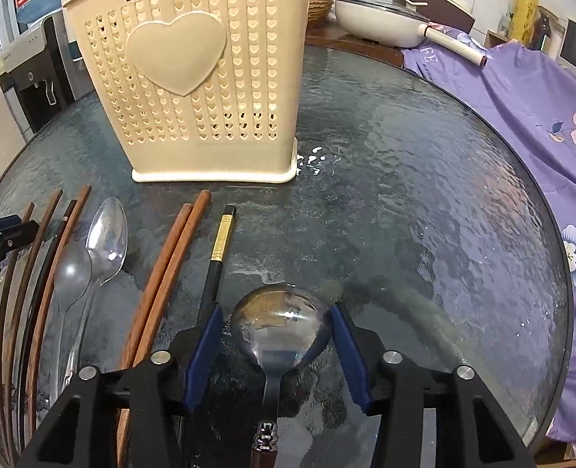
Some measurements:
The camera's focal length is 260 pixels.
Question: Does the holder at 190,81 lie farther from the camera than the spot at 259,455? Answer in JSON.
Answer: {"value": true}

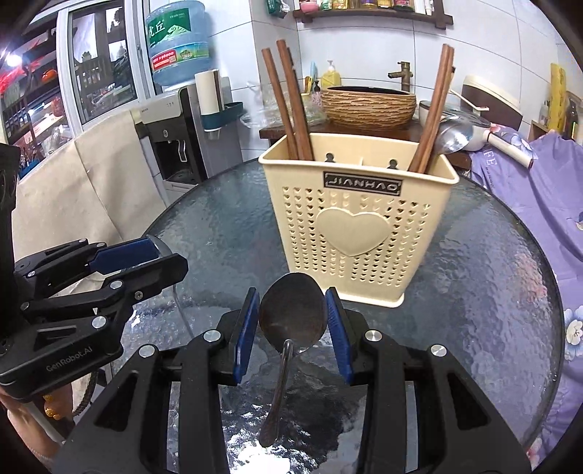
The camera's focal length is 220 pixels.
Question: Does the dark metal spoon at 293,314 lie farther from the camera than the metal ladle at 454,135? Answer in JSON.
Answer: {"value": false}

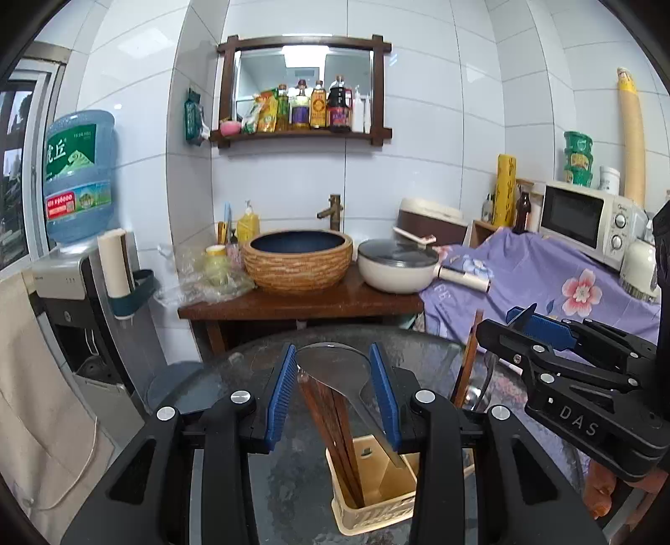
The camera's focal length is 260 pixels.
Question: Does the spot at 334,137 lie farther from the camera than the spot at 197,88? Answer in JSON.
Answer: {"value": true}

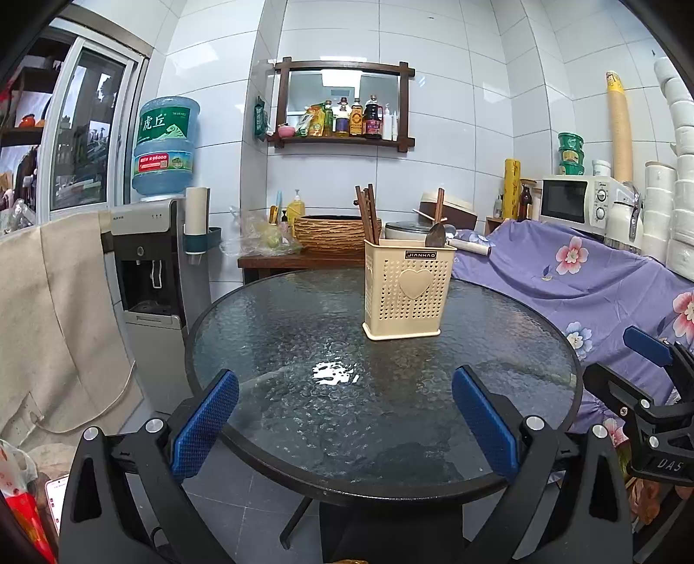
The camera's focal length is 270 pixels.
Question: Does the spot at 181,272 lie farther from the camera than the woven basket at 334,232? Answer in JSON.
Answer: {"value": false}

